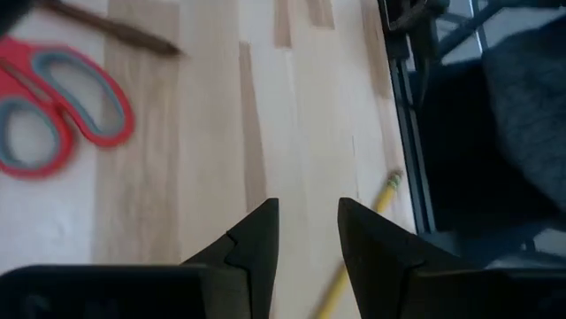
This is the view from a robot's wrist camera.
* **the yellow pencil @ (335, 291) ahead of fingertips along the gripper's axis (centimeters):** 6.1
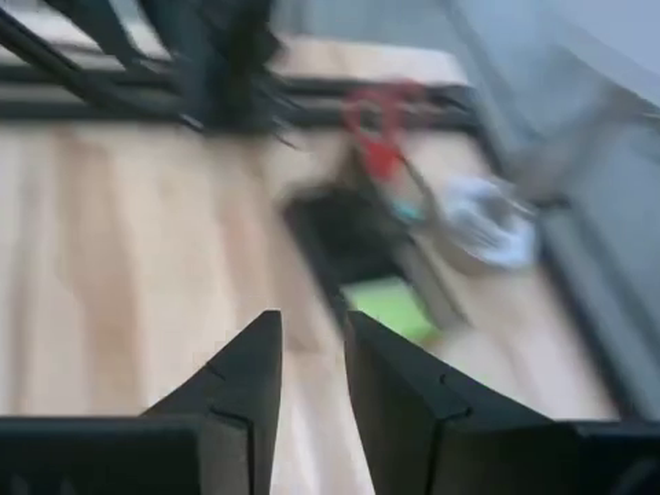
* **the scissors @ (381, 131) ahead of fingertips along the gripper's axis (centimeters):** 36.6
